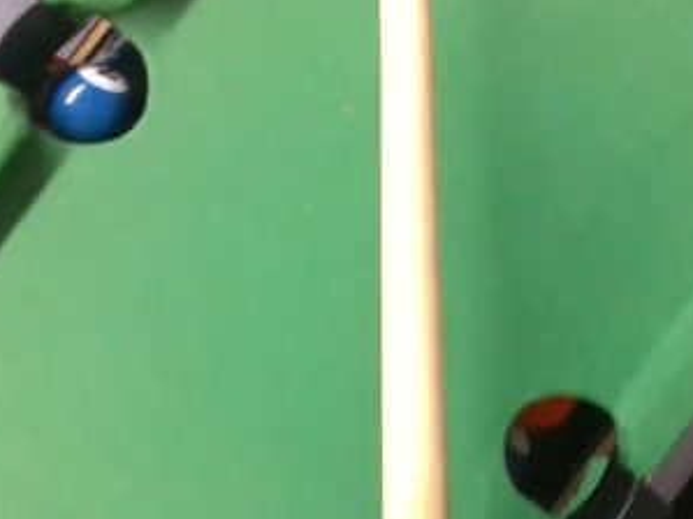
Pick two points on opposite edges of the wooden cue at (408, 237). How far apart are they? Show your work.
Physical size ≈ 1.1 cm
Endpoints: (382, 237), (440, 237)
Apparent size = 440 - 382 = 58 px
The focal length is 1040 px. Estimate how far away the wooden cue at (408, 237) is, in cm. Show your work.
Distance from the camera = focal length · physical size / apparent size = 1040 · 1.1 / 58 = 19.7 cm
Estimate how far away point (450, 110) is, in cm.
30.5
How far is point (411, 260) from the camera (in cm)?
18.8
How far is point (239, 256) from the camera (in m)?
0.30
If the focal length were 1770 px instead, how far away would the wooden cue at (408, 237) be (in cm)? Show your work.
Distance from the camera = focal length · physical size / apparent size = 1770 · 1.1 / 58 = 33.6 cm
